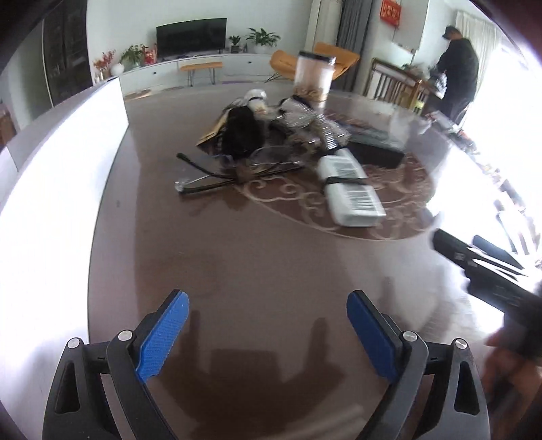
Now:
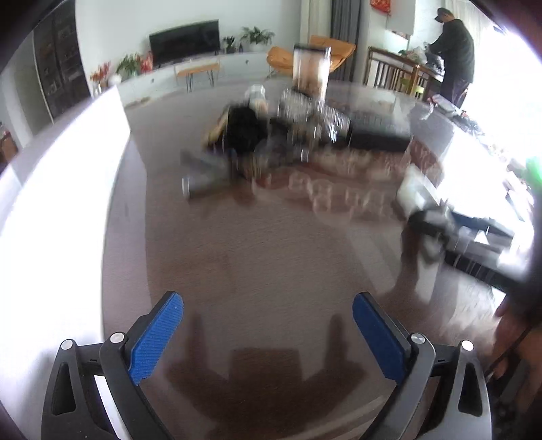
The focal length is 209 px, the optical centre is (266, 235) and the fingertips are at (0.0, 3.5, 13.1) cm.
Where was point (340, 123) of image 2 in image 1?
[338, 133]
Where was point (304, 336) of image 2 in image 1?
[285, 338]
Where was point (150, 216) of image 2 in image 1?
[141, 212]
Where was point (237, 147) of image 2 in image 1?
[233, 150]
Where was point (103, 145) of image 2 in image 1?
[98, 136]
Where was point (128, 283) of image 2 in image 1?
[115, 280]
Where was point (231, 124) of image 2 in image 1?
[229, 127]
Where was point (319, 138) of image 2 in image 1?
[316, 148]
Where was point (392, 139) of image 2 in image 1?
[386, 151]
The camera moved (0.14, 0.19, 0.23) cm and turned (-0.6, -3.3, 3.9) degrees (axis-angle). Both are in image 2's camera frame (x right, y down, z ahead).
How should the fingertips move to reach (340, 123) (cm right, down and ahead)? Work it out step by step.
Same point in image 1: (338, 133)
Lens distortion: too large to triangulate
Depth: about 20.9 cm
Right of the camera: about 8.8 cm
Down from the camera: about -13.3 cm
From the fingertips = (right, down, depth) - fingertips = (8.8, -13.3, 20.9) - (0.0, 3.5, 13.1) = (8.8, -16.8, 7.8) cm
Between the fingers? no
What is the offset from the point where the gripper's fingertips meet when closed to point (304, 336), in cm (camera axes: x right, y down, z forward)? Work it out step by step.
Same point in image 1: (285, 338)
Lens distortion: small
With the camera's turn undone = (285, 338) rotated by (0.6, 3.3, -3.9) degrees = (304, 334)
Disparity in y = 334 - 336 = -2 px, too small to triangulate
Depth: about 12.2 cm
Right of the camera: about 2.4 cm
Down from the camera: about 6.5 cm
From the fingertips = (right, down, depth) - fingertips = (2.4, 6.5, 12.2) - (0.0, 3.5, 13.1) = (2.4, 3.0, -0.9) cm
Between the fingers? no
